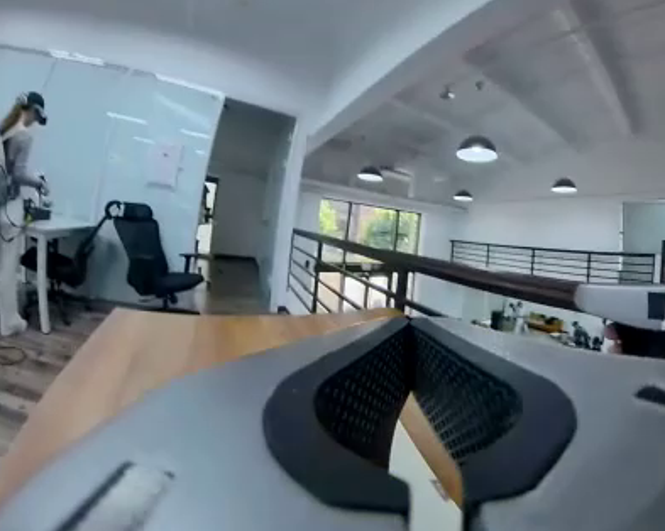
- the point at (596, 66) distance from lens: 1.44 m
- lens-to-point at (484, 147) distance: 2.29 m
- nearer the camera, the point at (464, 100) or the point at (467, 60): the point at (467, 60)
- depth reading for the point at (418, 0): 1.04 m
